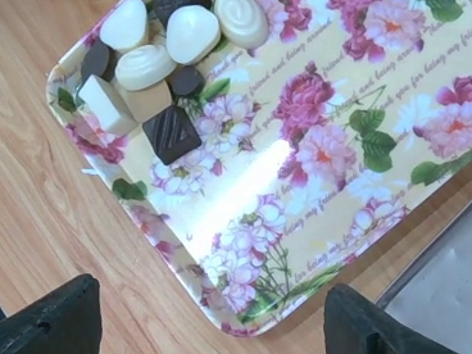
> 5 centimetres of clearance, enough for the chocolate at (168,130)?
yep
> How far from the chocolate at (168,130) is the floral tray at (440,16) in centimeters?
16.2 centimetres
